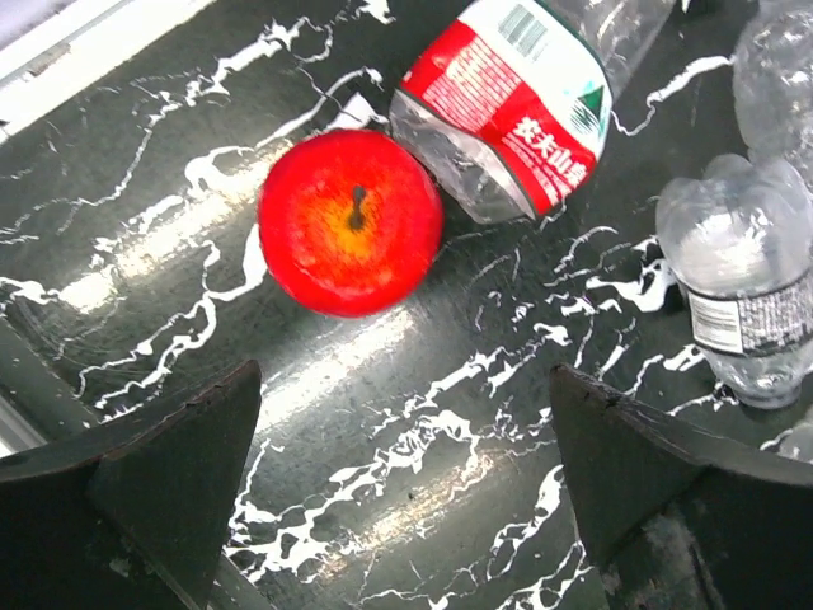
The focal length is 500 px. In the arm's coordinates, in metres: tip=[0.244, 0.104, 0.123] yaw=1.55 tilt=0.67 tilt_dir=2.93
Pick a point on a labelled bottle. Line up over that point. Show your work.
Labelled bottle: pixel (503, 107)
Where the gripper would land: (370, 302)
Gap right in the picture: about 0.054 m
Gap up in the picture: about 0.092 m
Picture right, in the arm's axes = (cos(yaw), sin(yaw)) = (cos(1.55), sin(1.55)) = (0.021, 1.000)
Picture up, in the arm's axes = (-sin(yaw), cos(yaw)) = (-1.000, 0.021)
Move = gap right * picture right + gap up * picture up = 0.054 * (0.021, 1.000) + 0.092 * (-1.000, 0.021) = (-0.091, 0.056) m
Goal = tip + move = (0.244, 0.104) + (-0.091, 0.056) = (0.153, 0.160) m
Distance to move = sqrt((-0.091)^2 + 0.056^2) = 0.107 m
Lined up before moving (within 0.02 m)? 0.107 >= 0.02, so no
